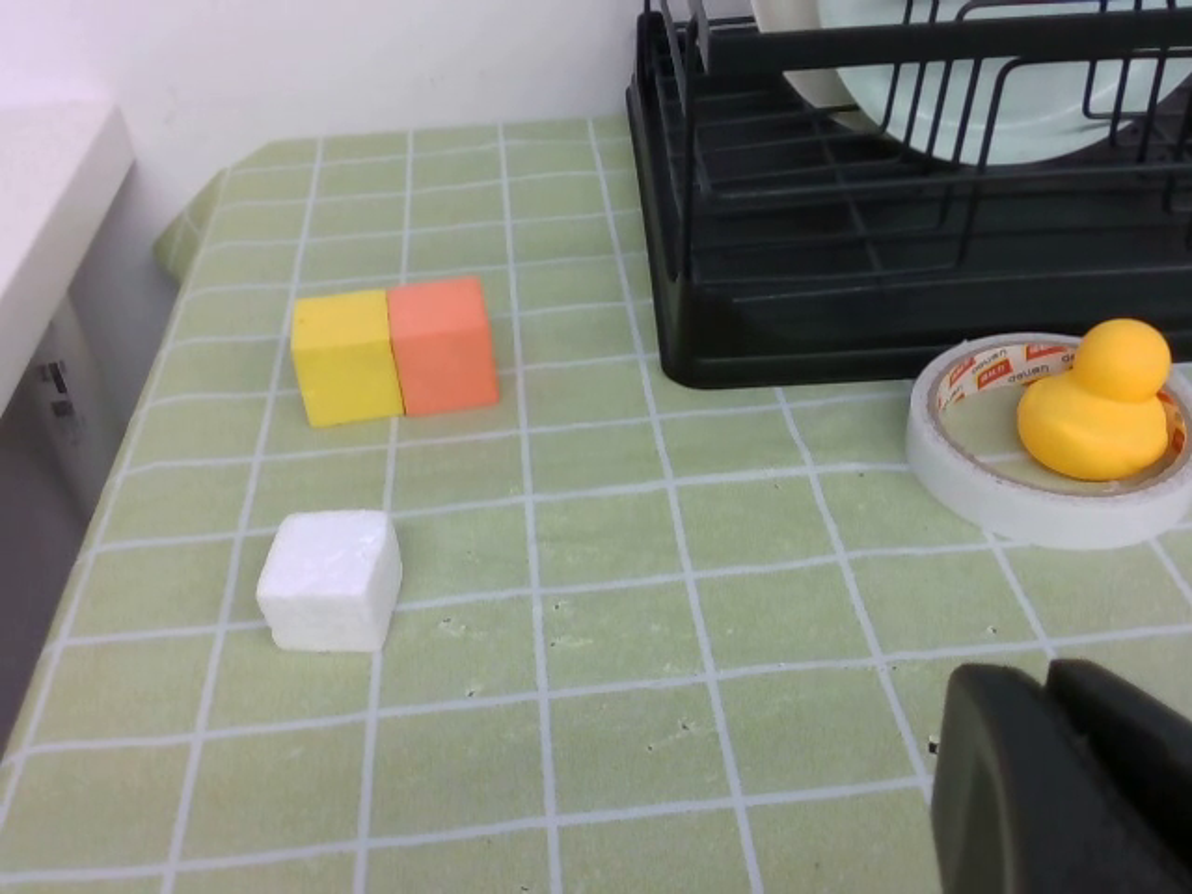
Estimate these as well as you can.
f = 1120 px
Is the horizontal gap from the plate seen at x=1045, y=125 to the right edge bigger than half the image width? no
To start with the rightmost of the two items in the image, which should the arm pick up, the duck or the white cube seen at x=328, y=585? the duck
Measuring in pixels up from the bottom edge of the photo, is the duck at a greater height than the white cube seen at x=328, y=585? yes
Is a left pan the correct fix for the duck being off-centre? no
